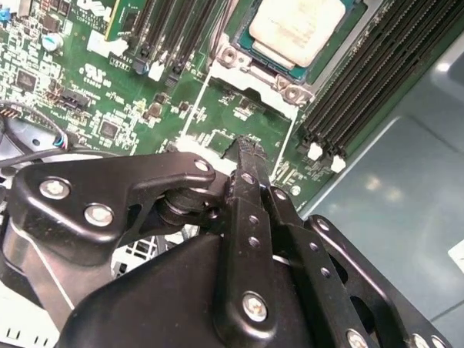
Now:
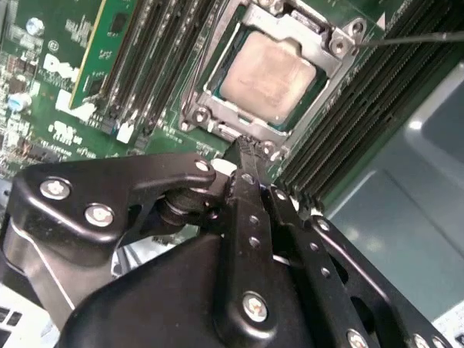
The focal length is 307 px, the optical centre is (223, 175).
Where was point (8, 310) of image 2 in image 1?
hidden
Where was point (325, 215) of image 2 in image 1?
[347, 164]
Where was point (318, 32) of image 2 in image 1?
out of view
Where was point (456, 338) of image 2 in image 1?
out of view
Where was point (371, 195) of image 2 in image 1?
[394, 139]
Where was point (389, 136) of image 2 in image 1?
[414, 82]
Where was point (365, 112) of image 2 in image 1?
[392, 54]
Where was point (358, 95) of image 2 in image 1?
[385, 37]
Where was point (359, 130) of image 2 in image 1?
[385, 74]
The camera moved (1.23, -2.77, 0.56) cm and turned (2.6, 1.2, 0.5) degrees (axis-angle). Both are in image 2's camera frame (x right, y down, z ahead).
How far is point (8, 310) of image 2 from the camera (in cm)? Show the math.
In image 1: hidden, so can't triangulate
Depth by eye ≈ 20.4 cm
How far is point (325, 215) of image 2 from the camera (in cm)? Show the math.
In image 1: (347, 164)
Lens distortion: small
Without the rotation = (347, 164) rotated by (-2.6, -1.2, -0.5) degrees = (339, 177)
Shift in y = 177 - 215 = -38 px
Pixels from centre = 177 - 175 = 2 px
Depth = (focal length * move down - pixels from centre * move ahead) / shift = (307 * (-2.77) - 2 * 0.56) / (-38) = (-850.39 - 1.12) / (-38) = -851.51 / (-38) = 22.4 cm
